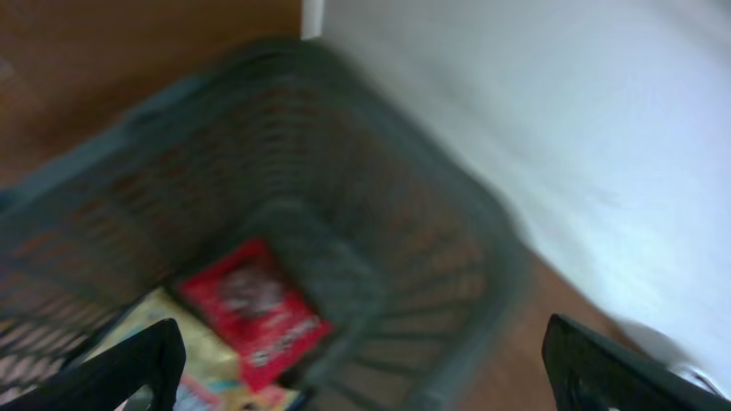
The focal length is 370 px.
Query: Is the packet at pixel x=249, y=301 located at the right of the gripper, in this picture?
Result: No
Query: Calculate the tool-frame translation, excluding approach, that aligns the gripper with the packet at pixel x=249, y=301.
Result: Left by 5.6 inches; down by 9.1 inches
